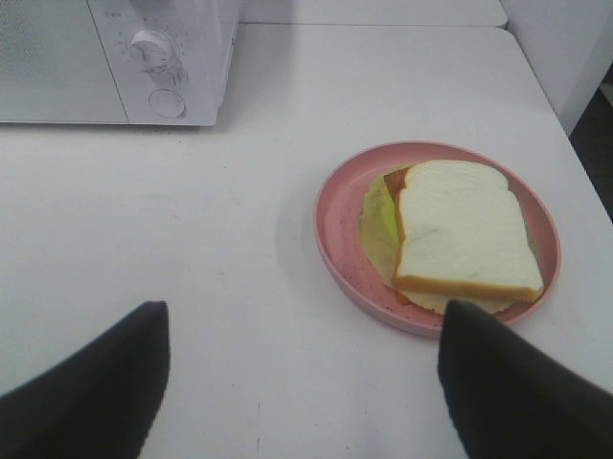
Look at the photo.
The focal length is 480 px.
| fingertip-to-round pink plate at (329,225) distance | 0.324 m |
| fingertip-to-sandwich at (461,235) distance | 0.292 m |
